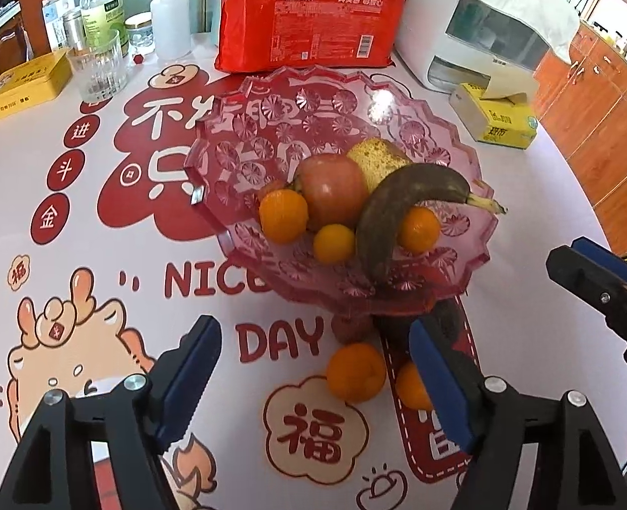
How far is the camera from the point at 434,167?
241 mm

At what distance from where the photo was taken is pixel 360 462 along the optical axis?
7.99 inches

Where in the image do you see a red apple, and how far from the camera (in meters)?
(334,186), 0.238 meters

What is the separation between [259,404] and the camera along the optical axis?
21.3cm

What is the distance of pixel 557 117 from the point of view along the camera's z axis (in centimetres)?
136.7

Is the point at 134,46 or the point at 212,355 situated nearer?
the point at 212,355

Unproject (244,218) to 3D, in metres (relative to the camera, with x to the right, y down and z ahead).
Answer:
(-0.054, -0.028, 0.237)

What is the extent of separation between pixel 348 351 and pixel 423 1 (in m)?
0.510

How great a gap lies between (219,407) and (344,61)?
0.477m

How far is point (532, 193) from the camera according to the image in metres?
0.386

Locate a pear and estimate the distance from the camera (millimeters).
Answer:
(379, 156), 262 millimeters

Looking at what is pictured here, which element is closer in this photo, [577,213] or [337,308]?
[337,308]

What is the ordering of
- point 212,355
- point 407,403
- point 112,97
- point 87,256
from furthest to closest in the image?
point 112,97 > point 87,256 > point 407,403 > point 212,355

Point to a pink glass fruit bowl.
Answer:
[263, 120]

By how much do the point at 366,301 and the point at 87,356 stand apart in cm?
22.8

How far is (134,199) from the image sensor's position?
268 mm

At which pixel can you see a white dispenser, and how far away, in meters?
[490,19], 0.314 meters

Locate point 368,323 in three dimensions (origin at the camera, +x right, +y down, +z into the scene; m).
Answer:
(0.041, 0.052, 0.228)

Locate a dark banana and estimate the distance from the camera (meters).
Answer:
[394, 207], 0.225 meters

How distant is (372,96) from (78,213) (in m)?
0.345

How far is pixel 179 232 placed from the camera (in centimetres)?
26.3

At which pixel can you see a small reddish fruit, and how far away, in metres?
(350, 327), 0.226 metres

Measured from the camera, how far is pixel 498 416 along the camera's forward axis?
6.1 centimetres
